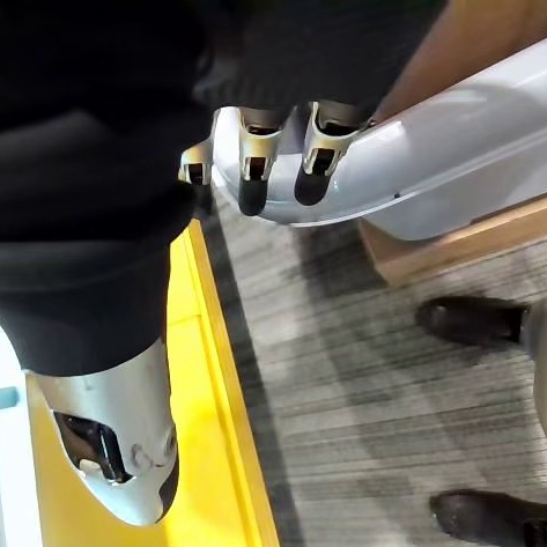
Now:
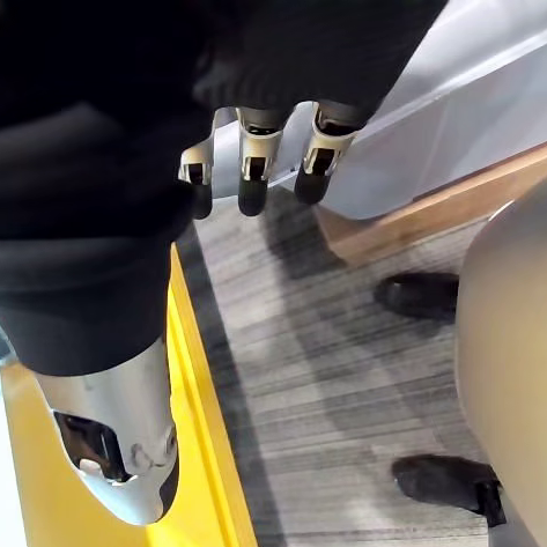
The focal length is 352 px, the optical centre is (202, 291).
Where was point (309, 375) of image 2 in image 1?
[342, 398]
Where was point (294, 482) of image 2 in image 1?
[323, 510]
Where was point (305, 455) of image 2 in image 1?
[336, 482]
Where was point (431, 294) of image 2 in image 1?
[477, 319]
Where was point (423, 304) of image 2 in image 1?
[469, 330]
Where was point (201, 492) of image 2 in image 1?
[231, 517]
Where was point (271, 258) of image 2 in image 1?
[304, 275]
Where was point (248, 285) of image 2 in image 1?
[278, 301]
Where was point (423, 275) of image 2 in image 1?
[469, 300]
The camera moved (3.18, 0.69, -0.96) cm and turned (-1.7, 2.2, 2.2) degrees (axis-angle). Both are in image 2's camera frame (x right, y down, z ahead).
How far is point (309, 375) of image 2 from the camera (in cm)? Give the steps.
In image 1: (342, 398)
Lens distortion: small
Without the rotation = (342, 398) rotated by (1.7, -2.2, -2.2) degrees = (329, 380)
Parallax in x = 329 − 309 = 20 px
Pixels from centre = 329 − 202 = 127 px
Depth = (focal length × move right − pixels from centre × move ahead) / parallax = (352 × 3.18 − 127 × (-0.96)) / 20 = (1119.36 − (-121.92)) / 20 = 1241.28 / 20 = 62.1 cm
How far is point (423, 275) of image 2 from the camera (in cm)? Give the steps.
In image 1: (469, 300)
Lens distortion: small
Without the rotation = (469, 300) rotated by (1.7, -2.2, -2.2) degrees = (448, 280)
Parallax in x = 448 − 423 = 25 px
Pixels from centre = 448 − 202 = 246 px
Depth = (focal length × move right − pixels from centre × move ahead) / parallax = (352 × 3.18 − 246 × (-0.96)) / 25 = (1119.36 − (-236.16)) / 25 = 1355.52 / 25 = 54.2 cm
